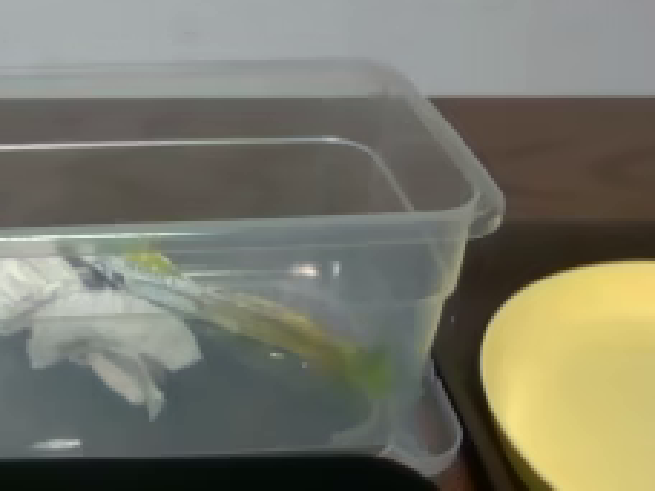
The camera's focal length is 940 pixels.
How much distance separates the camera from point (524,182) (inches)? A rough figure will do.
21 in.
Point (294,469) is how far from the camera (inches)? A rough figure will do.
11 in.
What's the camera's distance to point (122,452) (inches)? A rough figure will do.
12 in.
